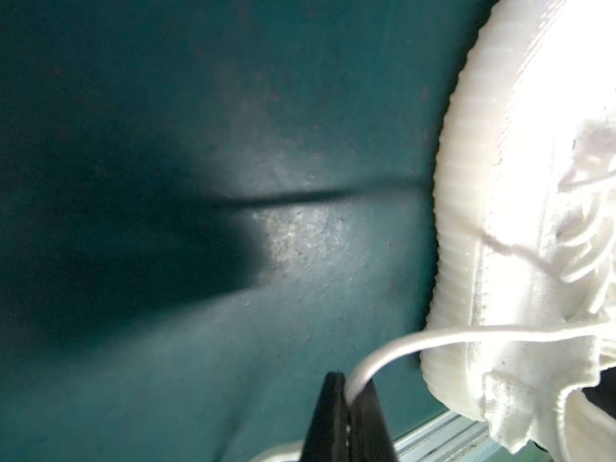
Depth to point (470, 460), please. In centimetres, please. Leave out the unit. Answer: 32.9
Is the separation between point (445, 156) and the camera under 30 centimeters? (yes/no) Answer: yes
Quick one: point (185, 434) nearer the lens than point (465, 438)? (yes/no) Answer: yes
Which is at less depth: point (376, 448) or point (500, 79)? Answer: point (376, 448)
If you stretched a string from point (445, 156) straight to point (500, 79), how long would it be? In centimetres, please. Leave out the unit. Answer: 3.4
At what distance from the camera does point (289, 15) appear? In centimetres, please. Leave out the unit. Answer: 8.6
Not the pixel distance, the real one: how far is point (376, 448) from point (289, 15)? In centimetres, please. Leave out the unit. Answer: 10.4
